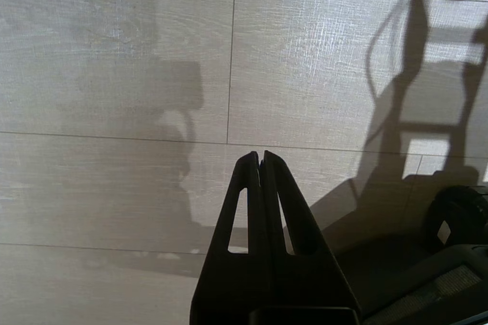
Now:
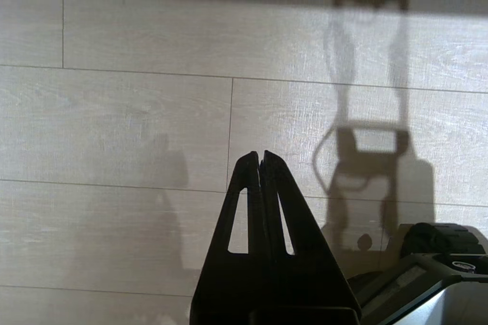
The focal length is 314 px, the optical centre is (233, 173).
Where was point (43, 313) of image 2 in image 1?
[33, 268]
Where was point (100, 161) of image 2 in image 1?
[66, 106]
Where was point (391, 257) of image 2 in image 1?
[416, 216]
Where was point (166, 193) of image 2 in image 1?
[153, 145]
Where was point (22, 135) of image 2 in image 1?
out of view
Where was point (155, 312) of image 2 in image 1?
[151, 268]
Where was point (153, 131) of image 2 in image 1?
[129, 65]
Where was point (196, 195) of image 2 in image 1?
[190, 147]
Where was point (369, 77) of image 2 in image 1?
out of view
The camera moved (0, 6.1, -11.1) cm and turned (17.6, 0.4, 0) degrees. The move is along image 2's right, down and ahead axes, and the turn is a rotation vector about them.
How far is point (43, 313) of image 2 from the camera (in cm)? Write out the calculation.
Match in image 1: (33, 268)
Lens distortion: small
With the camera's turn undone = (33, 268) rotated by (-17.6, -0.4, 0) degrees = (-3, 389)
Disparity in y = 389 - 313 = 76 px
Pixels from centre = 389 - 173 = 216 px
Depth = (focal length * move down - pixels from centre * move ahead) / disparity = (314 * 6.1 - 216 * (-11.1)) / 76 = (1915.4 - (-2397.6)) / 76 = 4313 / 76 = 56.8 cm
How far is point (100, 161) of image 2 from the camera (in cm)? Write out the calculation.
Match in image 1: (66, 106)
Lens distortion: small
With the camera's turn undone = (66, 106) rotated by (-17.6, -0.4, 0) degrees = (66, 203)
Disparity in y = 203 - 161 = 42 px
Pixels from centre = 203 - 173 = 30 px
Depth = (focal length * move down - pixels from centre * move ahead) / disparity = (314 * 6.1 - 30 * (-11.1)) / 42 = (1915.4 - (-333)) / 42 = 2248.4 / 42 = 53.5 cm
